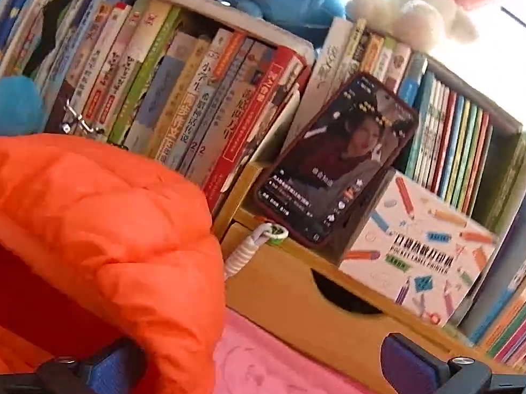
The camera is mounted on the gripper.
What is the distance between the camera and the phone at <365, 125>, in cm? Just the number.
33.9

What's the grasp width for the phone at <365, 125>, in cm? Just the number.
7.4

